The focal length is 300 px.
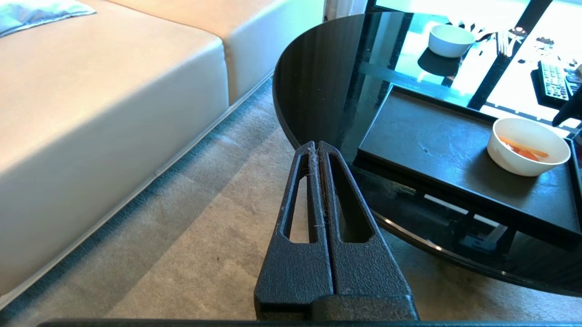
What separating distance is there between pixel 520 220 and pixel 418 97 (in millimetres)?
321

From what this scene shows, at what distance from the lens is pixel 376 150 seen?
0.54 m

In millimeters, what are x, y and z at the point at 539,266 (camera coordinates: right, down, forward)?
(343, 131, 413)

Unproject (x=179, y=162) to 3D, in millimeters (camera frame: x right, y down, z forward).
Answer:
(-409, -32, 1098)

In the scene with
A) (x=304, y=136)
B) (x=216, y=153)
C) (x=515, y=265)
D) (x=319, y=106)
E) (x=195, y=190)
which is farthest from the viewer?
(x=216, y=153)

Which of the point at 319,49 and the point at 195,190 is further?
the point at 195,190

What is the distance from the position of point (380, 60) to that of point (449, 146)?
0.34m

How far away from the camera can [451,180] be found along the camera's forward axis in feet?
1.66

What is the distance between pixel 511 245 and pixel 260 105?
1091 mm

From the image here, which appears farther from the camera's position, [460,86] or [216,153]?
[216,153]

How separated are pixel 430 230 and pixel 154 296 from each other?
2.264 feet

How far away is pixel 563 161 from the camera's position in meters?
0.49

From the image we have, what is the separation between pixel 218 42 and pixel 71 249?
682 millimetres

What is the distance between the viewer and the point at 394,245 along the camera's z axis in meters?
0.92

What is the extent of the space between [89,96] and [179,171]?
1.510 feet

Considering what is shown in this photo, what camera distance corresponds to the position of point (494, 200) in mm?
466

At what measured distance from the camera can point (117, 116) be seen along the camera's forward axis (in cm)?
66.5

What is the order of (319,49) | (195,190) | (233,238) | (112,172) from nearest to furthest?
(112,172) < (319,49) < (233,238) < (195,190)

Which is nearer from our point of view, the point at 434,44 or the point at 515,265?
the point at 515,265

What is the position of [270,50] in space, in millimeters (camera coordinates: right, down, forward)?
(-83, -483, 1191)

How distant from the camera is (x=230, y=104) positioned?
1121mm

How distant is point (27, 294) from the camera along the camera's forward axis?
2.505 ft

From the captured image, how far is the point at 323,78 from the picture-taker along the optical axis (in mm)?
708
